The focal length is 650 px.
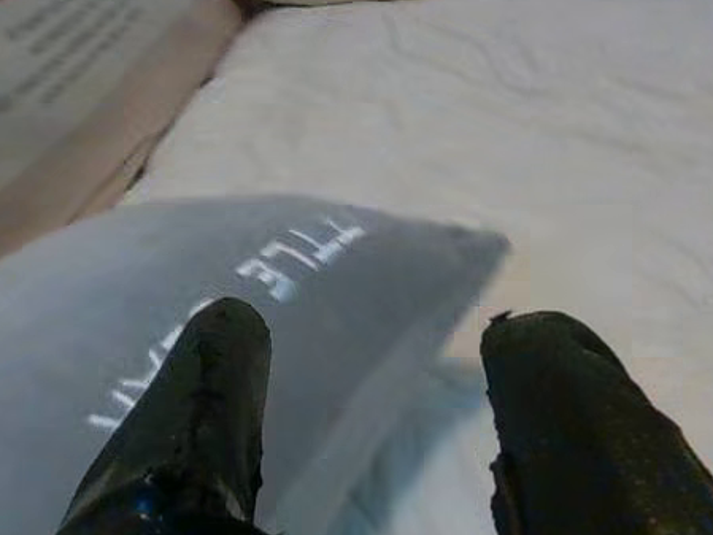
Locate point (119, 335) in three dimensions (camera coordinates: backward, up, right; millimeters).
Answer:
(-231, -25, -86)

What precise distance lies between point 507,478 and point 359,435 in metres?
0.20

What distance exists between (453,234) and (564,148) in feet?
1.06

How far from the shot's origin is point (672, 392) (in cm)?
36.9

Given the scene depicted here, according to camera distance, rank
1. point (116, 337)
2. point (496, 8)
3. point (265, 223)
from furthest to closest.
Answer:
point (496, 8)
point (265, 223)
point (116, 337)

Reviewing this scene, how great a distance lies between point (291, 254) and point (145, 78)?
1.927 ft

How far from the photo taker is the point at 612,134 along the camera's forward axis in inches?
23.59

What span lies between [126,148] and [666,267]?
0.53 metres

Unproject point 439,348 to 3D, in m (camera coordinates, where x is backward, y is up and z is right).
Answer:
(-0.317, -0.040, 0.039)

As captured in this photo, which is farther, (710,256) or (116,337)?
(710,256)

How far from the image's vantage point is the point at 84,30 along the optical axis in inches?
26.85

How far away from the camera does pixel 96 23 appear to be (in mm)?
706

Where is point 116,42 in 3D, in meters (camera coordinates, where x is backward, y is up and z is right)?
(-0.736, 0.257, -0.275)

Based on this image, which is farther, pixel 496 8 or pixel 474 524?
pixel 496 8

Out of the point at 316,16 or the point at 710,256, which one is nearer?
the point at 710,256

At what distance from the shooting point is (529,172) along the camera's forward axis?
0.57 metres

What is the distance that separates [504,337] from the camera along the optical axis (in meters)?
0.10

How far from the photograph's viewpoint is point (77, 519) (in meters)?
0.06

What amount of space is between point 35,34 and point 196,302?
1.646 feet

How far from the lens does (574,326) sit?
0.09 metres

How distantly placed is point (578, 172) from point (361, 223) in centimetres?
32.5

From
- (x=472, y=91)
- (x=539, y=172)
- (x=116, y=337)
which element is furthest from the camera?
(x=472, y=91)

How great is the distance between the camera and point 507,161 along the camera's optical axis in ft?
1.93
